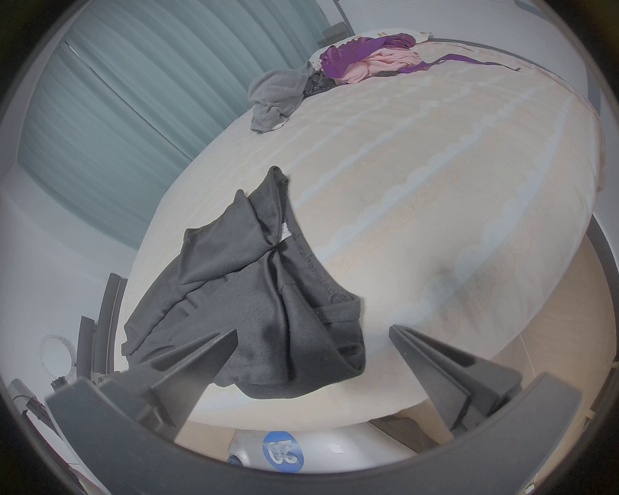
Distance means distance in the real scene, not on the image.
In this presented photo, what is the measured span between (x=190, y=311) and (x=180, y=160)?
174.0 cm

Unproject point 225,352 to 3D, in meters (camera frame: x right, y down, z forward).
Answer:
(-0.046, 0.057, 0.076)

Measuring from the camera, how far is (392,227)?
0.12 meters

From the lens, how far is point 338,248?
13.2 centimetres

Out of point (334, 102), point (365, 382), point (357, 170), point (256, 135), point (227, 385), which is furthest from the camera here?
point (256, 135)

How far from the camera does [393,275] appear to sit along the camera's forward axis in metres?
0.10

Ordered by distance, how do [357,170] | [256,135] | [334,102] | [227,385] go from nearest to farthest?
[227,385]
[357,170]
[334,102]
[256,135]

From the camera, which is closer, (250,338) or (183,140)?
(250,338)

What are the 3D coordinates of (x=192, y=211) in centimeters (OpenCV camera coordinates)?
(-29.6, -9.3, 36.8)

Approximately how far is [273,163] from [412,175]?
0.21m

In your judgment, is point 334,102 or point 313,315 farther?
point 334,102

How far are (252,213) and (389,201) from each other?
14.7 centimetres

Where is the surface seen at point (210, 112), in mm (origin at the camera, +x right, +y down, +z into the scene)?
(-832, -1137, 1037)

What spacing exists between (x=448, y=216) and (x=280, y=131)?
36.2cm

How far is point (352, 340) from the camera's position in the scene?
93 mm

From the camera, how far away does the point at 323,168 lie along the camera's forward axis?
18.8 cm

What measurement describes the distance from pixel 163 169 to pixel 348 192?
1920 millimetres

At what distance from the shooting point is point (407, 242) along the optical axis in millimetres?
107

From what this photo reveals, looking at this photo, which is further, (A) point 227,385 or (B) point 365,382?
(A) point 227,385

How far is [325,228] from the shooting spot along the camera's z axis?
0.15 metres

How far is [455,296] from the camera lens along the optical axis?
0.257 ft

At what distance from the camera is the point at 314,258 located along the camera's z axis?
13.7 centimetres

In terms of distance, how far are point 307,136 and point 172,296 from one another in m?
0.34
